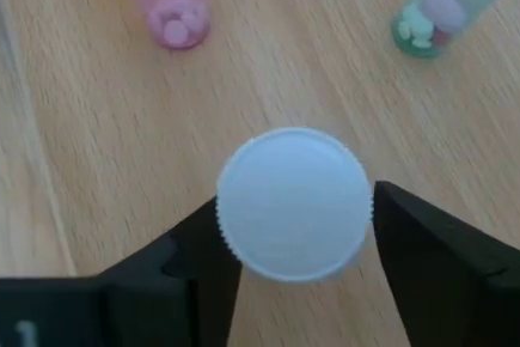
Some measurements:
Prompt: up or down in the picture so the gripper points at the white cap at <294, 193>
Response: up

